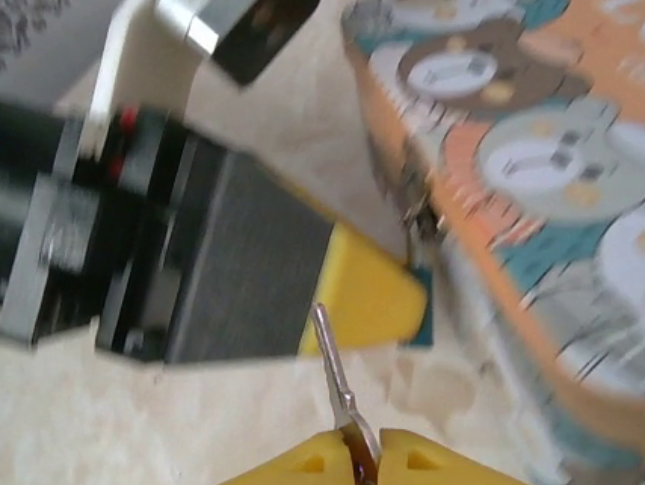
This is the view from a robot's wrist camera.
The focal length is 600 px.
<question>Please verify whether the lens is less than 12 inches from the spot at pixel (121,198). Answer yes or no.</question>
<answer>yes</answer>
<question>Find the tin. Give the pixel, then the depth in inches.</question>
<answer>(626,176), 5 inches</answer>
